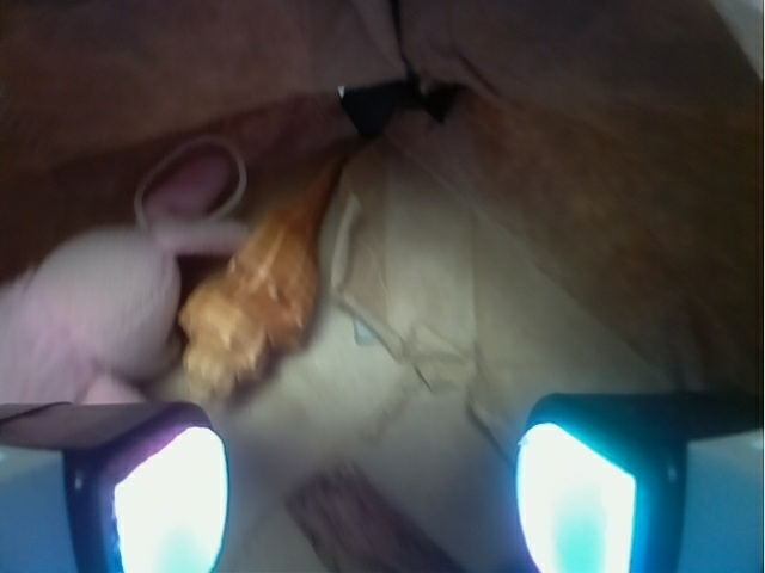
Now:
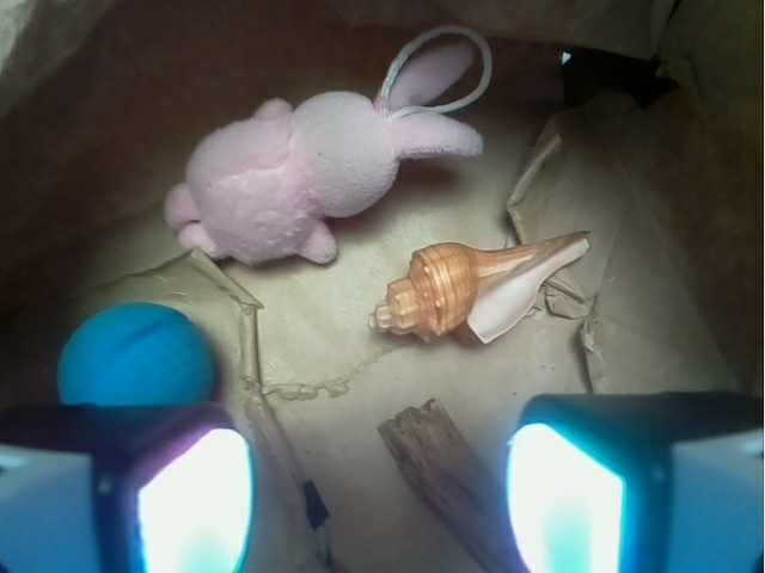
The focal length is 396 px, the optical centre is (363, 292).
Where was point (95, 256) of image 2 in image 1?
out of view
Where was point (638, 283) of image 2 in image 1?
[516, 310]
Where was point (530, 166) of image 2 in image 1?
[338, 240]
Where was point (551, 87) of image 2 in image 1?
[338, 129]
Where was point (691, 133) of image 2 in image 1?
[506, 126]
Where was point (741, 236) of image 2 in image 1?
[607, 217]
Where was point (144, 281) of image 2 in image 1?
out of view
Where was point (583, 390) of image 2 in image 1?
[502, 461]
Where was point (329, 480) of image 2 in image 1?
out of view
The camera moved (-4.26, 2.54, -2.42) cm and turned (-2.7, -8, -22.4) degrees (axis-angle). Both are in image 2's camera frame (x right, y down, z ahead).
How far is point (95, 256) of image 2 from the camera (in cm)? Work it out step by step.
In image 1: out of view, so can't triangulate
Estimated depth ≈ 13.6 cm
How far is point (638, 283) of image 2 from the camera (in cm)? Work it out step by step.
In image 1: (516, 310)
Lens distortion: too large to triangulate
Estimated depth ≈ 14.3 cm
